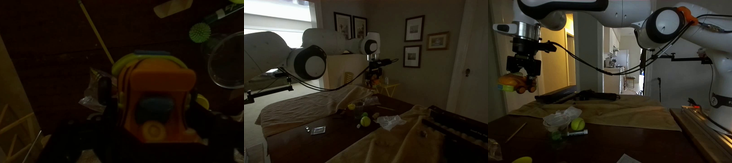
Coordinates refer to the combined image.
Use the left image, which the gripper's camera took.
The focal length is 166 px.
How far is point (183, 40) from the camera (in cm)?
36.2
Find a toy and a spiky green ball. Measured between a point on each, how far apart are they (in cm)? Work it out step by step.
Toy: pixel (156, 79), depth ≈ 11.8 cm
Spiky green ball: pixel (199, 32), depth ≈ 32.7 cm
Offset across the image ≈ 16.3 cm
Depth offset = 32.7 - 11.8 = 20.9 cm
Total distance = √(offset across the image² + depth offset²) = √(16.3² + 20.9²) = 26.5 cm
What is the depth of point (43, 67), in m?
0.429
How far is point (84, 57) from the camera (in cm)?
40.5
